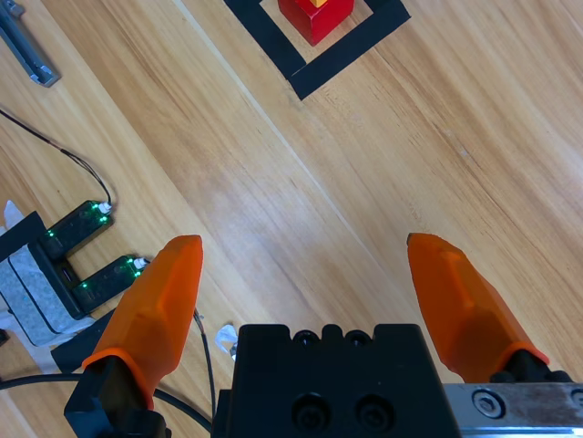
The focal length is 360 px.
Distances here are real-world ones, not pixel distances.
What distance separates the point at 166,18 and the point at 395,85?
18.8 cm

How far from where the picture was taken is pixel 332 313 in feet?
0.903

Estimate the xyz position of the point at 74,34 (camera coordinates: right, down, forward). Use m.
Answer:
(-0.177, -0.157, 0.288)

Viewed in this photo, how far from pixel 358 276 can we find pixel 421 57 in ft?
0.562

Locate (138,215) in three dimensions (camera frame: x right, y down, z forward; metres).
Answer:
(-0.123, -0.009, 0.287)

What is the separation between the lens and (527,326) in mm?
263

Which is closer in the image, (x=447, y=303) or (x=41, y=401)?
(x=447, y=303)

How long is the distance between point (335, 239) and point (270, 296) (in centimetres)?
6.7

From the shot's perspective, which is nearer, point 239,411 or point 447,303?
point 239,411

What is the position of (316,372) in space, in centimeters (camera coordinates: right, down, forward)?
(0.5, 2.9, 7.1)

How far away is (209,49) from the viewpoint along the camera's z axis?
27.9cm

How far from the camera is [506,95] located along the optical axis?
260 mm

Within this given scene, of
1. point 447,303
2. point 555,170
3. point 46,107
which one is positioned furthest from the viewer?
point 46,107

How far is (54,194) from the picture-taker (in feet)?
0.959

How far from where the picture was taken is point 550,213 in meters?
0.259

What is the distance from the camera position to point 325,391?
67mm

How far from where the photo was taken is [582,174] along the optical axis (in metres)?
0.257

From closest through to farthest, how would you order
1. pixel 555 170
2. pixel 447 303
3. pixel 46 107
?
pixel 447 303 < pixel 555 170 < pixel 46 107

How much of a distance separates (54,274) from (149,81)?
0.552 feet

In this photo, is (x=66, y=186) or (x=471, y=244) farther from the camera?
(x=66, y=186)

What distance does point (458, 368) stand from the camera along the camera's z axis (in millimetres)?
108

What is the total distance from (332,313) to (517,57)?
234 millimetres

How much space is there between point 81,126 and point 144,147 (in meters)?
0.057
